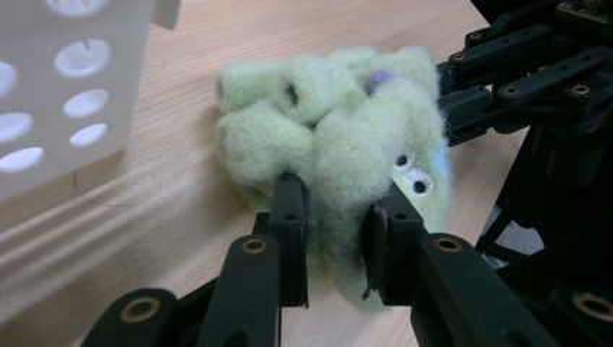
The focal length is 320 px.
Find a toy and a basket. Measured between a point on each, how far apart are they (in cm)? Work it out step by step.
Toy: at (333, 136), depth ~ 8.6 cm
Basket: at (65, 87), depth ~ 6.0 cm
Gap across the image ~ 5.4 cm
Depth gap = 8.6 - 6.0 = 2.6 cm
Straight-line distance = sqrt(gap across the image**2 + depth gap**2) = sqrt(5.4**2 + 2.6**2) = 6.0 cm
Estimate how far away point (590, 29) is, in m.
0.137
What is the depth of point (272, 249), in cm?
6.6
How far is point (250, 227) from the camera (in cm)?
11.5
